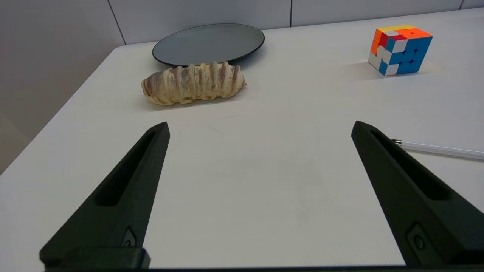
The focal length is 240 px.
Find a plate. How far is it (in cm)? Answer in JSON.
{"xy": [219, 42], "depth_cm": 52.0}
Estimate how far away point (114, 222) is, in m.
0.07
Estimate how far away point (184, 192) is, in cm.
24.4
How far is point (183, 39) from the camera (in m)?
0.53
